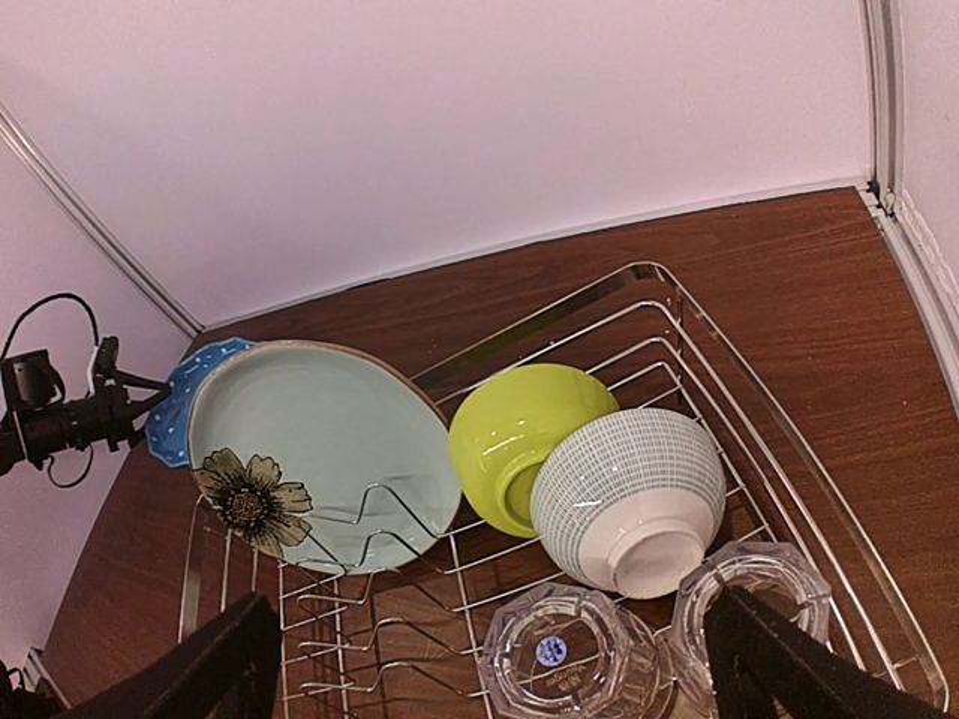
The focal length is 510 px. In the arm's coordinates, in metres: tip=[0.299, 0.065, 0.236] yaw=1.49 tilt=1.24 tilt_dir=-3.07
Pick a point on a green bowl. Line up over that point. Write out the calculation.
Green bowl: pixel (510, 427)
Spot straight below the gripper: (619, 686)
Error right in the image ≈ -0.040 m
Error up in the image ≈ 0.143 m
Image right, in the arm's axes = (cos(yaw), sin(yaw)) = (cos(1.49), sin(1.49)) = (0.081, 0.997)
Image up, in the arm's axes = (-sin(yaw), cos(yaw)) = (-0.997, 0.081)
Move = error right × image right + error up × image up = -0.040 × (0.081, 0.997) + 0.143 × (-0.997, 0.081) = (-0.146, -0.028) m
Target = tip + move = (0.299, 0.065) + (-0.146, -0.028) = (0.153, 0.037) m
Distance to move = √((-0.146)² + (-0.028)²) = 0.149 m
Lined up to begin with (within 0.02 m)? 0.149 ≥ 0.02, so no
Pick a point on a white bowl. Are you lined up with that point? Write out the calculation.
White bowl: pixel (630, 502)
Spot straight below the gripper: (619, 686)
Error right in the image ≈ 0.015 m
Error up in the image ≈ 0.084 m
Image right, in the arm's axes = (cos(yaw), sin(yaw)) = (cos(1.49), sin(1.49)) = (0.081, 0.997)
Image up, in the arm's axes = (-sin(yaw), cos(yaw)) = (-0.997, 0.081)
Move = error right × image right + error up × image up = 0.015 × (0.081, 0.997) + 0.084 × (-0.997, 0.081) = (-0.083, 0.022) m
Target = tip + move = (0.299, 0.065) + (-0.083, 0.022) = (0.216, 0.087) m
Distance to move = √((-0.083)² + 0.022²) = 0.086 m
Lined up (within 0.02 m)? 0.086 ≥ 0.02, so no
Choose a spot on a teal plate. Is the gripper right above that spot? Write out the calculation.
Teal plate: pixel (322, 450)
Spot straight below the gripper: (619, 686)
Error right in the image ≈ -0.177 m
Error up in the image ≈ 0.165 m
Image right, in the arm's axes = (cos(yaw), sin(yaw)) = (cos(1.49), sin(1.49)) = (0.081, 0.997)
Image up, in the arm's axes = (-sin(yaw), cos(yaw)) = (-0.997, 0.081)
Move = error right × image right + error up × image up = -0.177 × (0.081, 0.997) + 0.165 × (-0.997, 0.081) = (-0.179, -0.163) m
Target = tip + move = (0.299, 0.065) + (-0.179, -0.163) = (0.120, -0.098) m
Distance to move = √((-0.179)² + (-0.163)²) = 0.242 m
Lined up (within 0.02 m)? 0.242 ≥ 0.02, so no
